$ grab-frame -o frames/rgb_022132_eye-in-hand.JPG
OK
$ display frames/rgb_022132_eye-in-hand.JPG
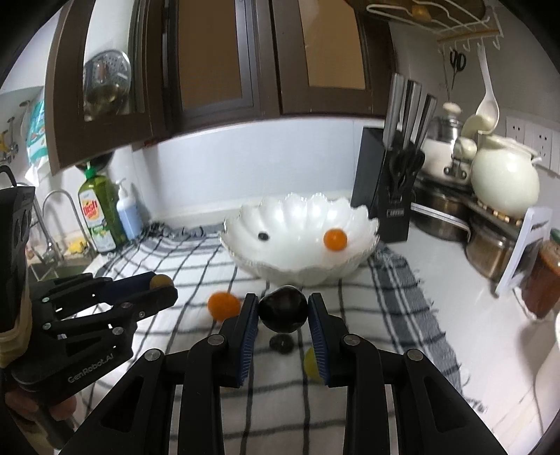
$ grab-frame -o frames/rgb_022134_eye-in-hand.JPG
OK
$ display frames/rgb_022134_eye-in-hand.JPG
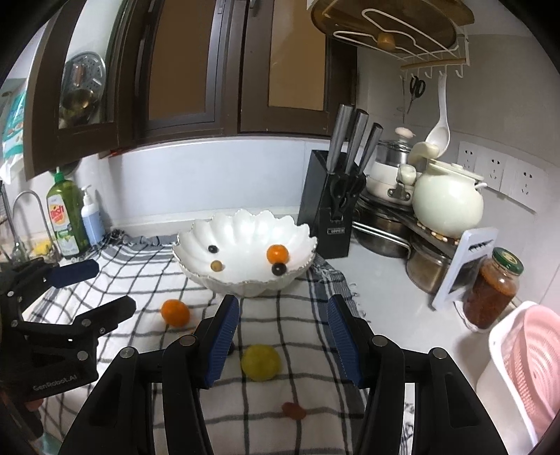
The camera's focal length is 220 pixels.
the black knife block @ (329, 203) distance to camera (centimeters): 43.4
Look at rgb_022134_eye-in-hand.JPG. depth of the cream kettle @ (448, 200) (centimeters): 28.3
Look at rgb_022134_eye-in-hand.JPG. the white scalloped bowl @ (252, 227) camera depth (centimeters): 53.1
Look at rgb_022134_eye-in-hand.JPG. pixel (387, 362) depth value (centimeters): 6.1
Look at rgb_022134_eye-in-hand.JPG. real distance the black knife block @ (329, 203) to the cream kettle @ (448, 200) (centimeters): 23.9
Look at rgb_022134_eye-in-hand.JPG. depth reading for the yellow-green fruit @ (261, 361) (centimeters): 21.9
